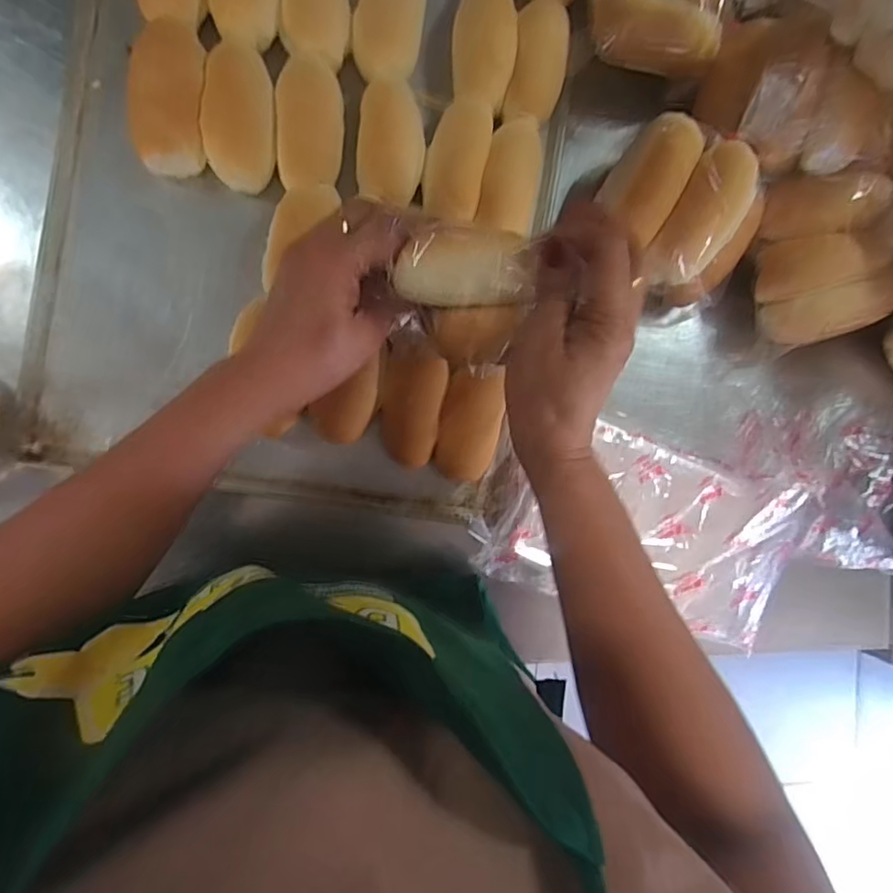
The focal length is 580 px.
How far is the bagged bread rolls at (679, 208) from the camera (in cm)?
40.1
